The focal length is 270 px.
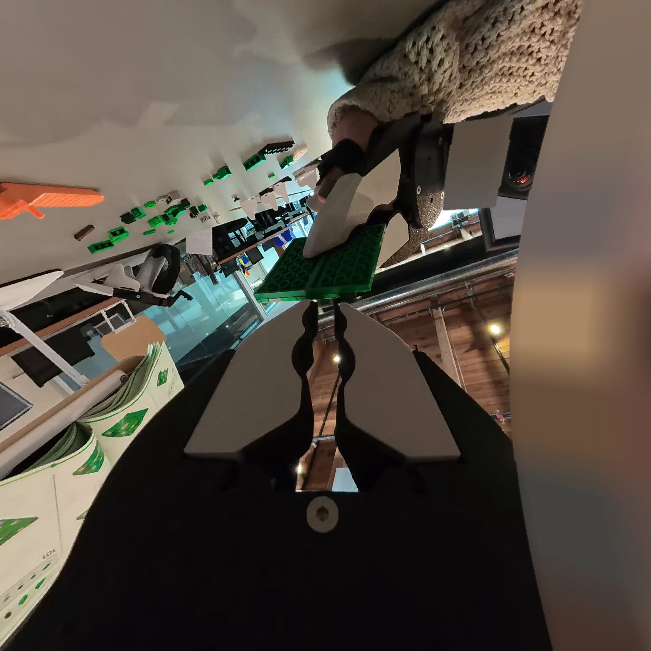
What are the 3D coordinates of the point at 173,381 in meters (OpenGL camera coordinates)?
(-0.281, -0.104, -0.505)

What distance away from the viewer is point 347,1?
0.135 metres

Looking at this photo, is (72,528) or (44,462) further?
(72,528)

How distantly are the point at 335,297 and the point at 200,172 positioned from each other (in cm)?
22.7

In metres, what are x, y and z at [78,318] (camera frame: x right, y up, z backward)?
(-1.294, 0.035, -1.433)

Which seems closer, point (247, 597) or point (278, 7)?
point (247, 597)

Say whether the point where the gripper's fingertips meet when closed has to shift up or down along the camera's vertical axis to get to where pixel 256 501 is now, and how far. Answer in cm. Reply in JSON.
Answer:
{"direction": "down", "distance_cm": 4.3}

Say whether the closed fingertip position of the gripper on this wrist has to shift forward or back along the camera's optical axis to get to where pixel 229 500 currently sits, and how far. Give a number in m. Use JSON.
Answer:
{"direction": "back", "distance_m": 0.092}

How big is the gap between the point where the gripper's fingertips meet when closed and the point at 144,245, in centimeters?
47.7

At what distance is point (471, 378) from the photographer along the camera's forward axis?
12.178ft

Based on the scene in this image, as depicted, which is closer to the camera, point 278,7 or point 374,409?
point 374,409

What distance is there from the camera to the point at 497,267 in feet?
14.245

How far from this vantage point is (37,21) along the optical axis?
0.260 ft

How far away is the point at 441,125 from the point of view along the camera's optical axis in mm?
200

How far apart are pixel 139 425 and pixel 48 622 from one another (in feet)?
1.460

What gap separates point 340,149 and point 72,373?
48.2cm

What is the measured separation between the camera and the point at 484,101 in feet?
0.813

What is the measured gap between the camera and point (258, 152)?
29.1 cm

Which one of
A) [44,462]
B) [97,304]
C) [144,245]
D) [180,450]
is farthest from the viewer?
[97,304]

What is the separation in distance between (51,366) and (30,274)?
2.630m

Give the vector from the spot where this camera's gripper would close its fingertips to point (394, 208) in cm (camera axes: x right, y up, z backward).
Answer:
(5.3, 8.0, -6.7)

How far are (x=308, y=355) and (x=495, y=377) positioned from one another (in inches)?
162.17

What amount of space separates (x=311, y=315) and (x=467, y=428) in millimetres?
74

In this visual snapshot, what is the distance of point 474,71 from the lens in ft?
0.707

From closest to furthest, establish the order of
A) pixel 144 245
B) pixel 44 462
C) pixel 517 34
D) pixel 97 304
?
pixel 517 34, pixel 44 462, pixel 144 245, pixel 97 304

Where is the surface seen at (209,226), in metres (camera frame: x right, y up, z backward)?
(-0.267, 0.228, -0.627)

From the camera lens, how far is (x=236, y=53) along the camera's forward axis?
0.132 meters
